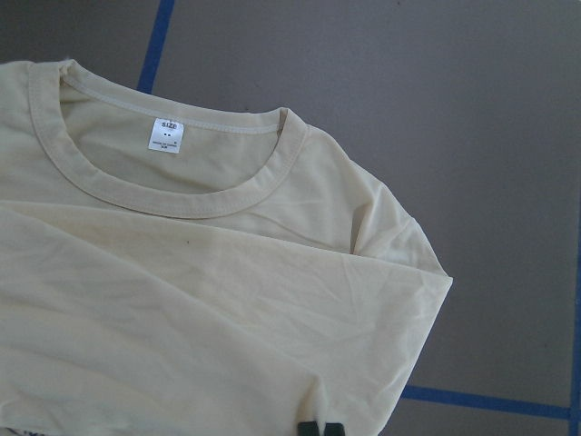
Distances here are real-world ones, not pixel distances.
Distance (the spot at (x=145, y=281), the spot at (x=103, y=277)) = 2.4 cm
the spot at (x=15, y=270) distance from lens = 23.6 cm
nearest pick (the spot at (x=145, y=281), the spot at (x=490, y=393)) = the spot at (x=145, y=281)
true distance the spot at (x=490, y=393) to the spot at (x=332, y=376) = 14.3 cm
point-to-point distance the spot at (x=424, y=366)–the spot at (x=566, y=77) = 31.3 cm
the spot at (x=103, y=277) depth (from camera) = 24.1 cm
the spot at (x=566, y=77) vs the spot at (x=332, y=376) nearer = the spot at (x=332, y=376)
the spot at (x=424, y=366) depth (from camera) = 32.6 cm
